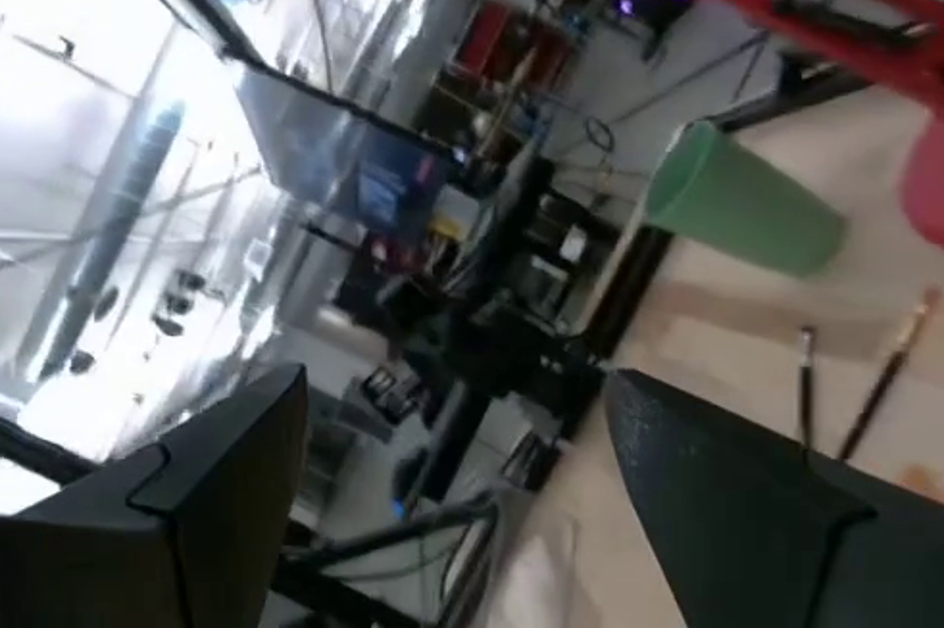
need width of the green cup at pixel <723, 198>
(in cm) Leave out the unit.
7.0
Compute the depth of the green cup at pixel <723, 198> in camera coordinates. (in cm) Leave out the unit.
44.5
